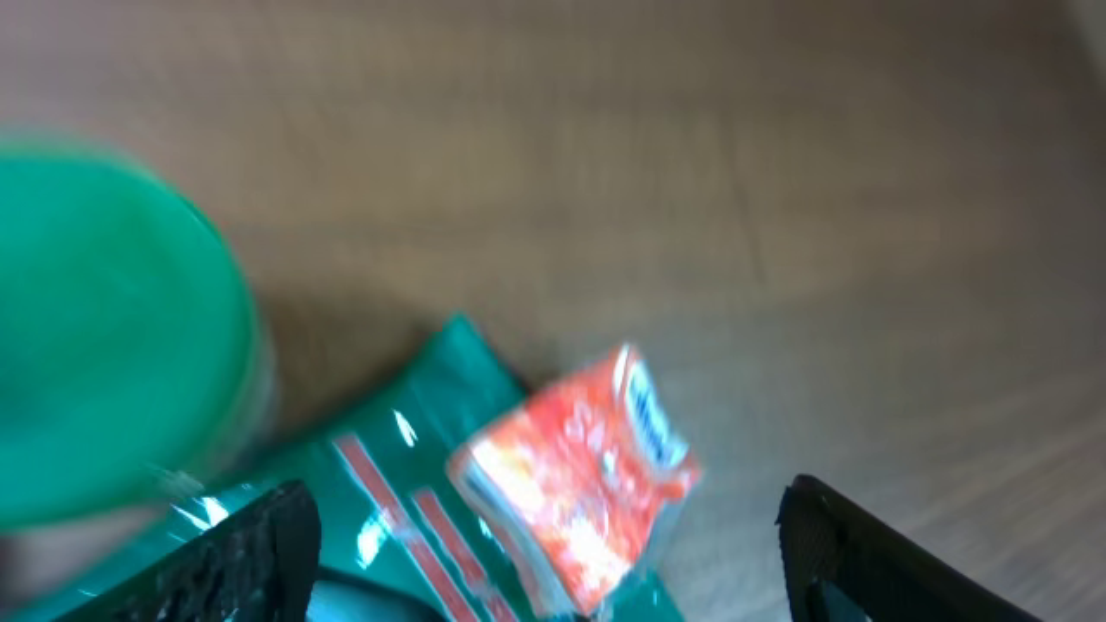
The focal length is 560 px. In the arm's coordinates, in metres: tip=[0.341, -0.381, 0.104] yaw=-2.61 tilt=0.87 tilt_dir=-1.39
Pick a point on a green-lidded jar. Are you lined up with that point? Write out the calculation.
Green-lidded jar: pixel (135, 356)
Going straight down, the gripper lands at: (448, 512)
Gap right in the picture ~ -0.070 m
Gap up in the picture ~ 0.025 m
Picture right, in the arm's axes = (cos(yaw), sin(yaw)) = (cos(-2.61), sin(-2.61)) = (-0.862, -0.507)
Picture up, in the arm's axes = (-sin(yaw), cos(yaw)) = (0.507, -0.862)
Move = gap right * picture right + gap up * picture up = -0.070 * (-0.862, -0.507) + 0.025 * (0.507, -0.862) = (0.073, 0.014) m
Target = tip + move = (0.341, -0.381) + (0.073, 0.014) = (0.414, -0.367) m
Length of the move = sqrt(0.073**2 + 0.014**2) = 0.074 m
Lined up (within 0.02 m)? 0.074 >= 0.02, so no
